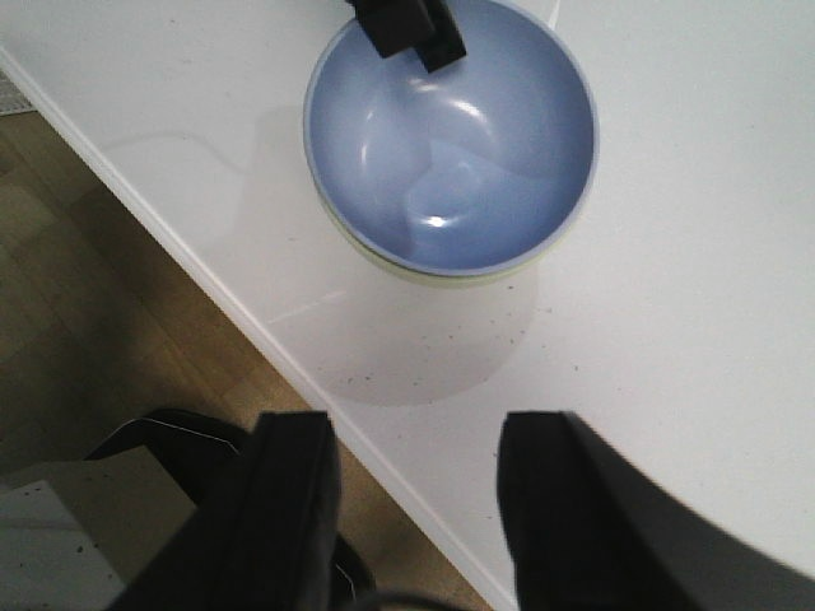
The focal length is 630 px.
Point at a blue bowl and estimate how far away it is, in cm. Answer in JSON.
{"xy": [453, 168], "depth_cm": 34.0}
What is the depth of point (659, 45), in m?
0.392
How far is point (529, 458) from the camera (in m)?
0.096
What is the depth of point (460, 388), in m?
0.321
